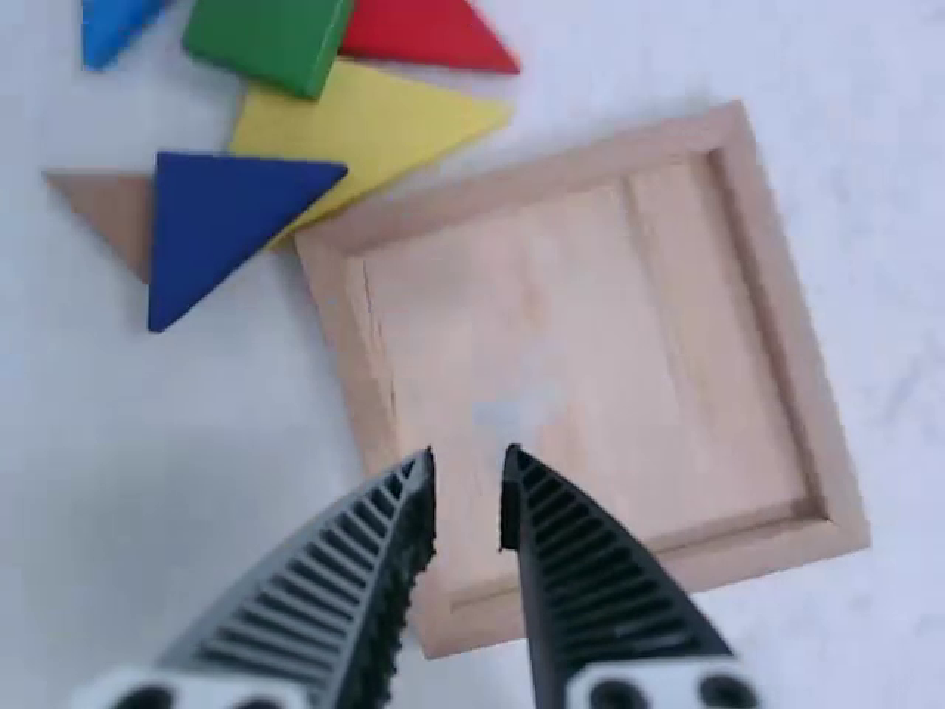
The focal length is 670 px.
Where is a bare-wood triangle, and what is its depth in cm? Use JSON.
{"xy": [98, 209], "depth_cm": 17.8}
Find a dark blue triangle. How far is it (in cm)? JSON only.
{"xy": [222, 220], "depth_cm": 17.2}
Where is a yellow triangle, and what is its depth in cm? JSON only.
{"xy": [361, 135], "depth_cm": 17.2}
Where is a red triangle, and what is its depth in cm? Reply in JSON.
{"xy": [428, 33], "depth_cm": 17.1}
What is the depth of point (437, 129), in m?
0.171
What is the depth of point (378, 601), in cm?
9.4
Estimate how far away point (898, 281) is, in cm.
17.4
